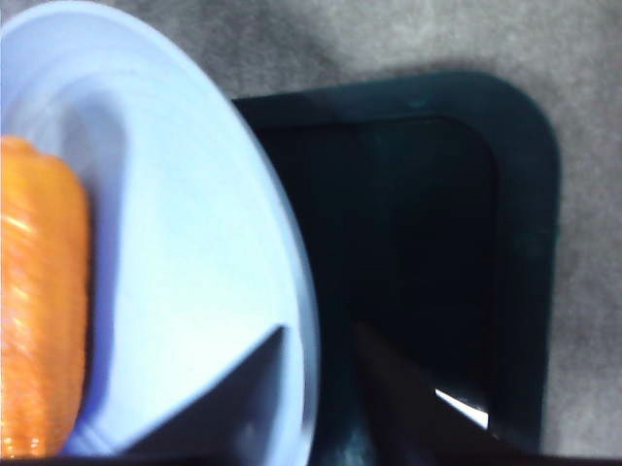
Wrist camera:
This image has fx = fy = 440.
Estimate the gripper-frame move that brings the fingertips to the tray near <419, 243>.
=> 1.0 in right / 1.1 in up / 0.1 in forward
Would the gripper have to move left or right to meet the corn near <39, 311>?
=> left
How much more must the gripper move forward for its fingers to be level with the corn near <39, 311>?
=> 1.2 in
